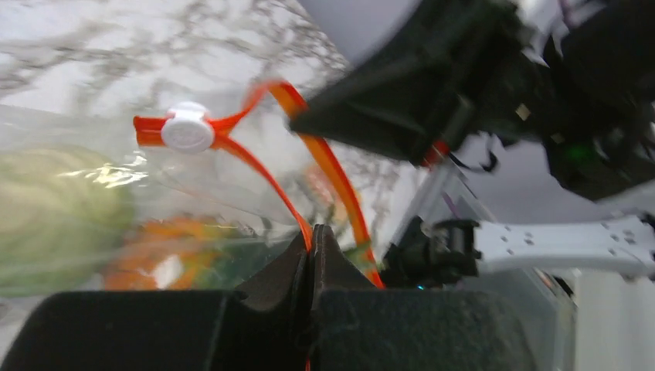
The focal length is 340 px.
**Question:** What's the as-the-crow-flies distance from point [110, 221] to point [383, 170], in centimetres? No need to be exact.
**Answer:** ~45 centimetres

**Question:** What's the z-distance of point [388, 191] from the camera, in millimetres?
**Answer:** ~634 millimetres

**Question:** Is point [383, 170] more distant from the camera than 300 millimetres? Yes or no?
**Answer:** yes

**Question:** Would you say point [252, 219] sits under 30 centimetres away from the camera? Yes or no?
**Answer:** no

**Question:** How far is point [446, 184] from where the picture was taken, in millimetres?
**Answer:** ~746 millimetres

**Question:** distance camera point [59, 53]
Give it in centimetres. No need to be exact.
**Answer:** ~39 centimetres

